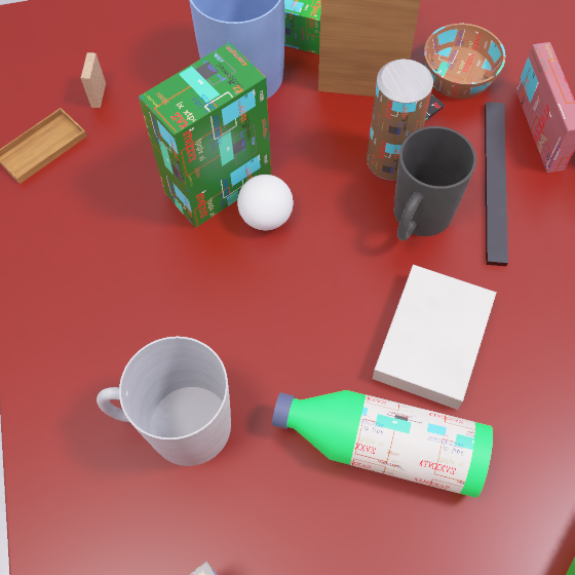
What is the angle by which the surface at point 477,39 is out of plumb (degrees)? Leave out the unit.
14
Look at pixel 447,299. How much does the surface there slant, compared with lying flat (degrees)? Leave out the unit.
0
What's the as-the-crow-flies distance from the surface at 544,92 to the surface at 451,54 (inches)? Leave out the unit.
5.5
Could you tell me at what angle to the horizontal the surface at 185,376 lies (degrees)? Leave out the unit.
86
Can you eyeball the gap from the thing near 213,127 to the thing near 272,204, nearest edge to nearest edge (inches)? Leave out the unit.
0.3
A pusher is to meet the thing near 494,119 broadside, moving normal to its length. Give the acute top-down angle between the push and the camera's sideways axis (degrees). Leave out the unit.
8
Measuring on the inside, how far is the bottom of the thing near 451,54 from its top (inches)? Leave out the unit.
1.1
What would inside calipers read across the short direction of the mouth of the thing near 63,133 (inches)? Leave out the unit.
1.7
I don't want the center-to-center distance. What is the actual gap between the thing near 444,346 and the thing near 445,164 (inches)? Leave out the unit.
1.0
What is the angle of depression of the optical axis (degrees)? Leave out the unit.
63
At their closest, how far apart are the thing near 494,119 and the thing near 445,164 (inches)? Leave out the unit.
1.3
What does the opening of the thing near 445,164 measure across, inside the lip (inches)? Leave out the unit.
2.6
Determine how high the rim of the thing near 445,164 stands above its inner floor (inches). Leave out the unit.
3.7
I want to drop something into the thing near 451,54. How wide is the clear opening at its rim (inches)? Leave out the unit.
3.4
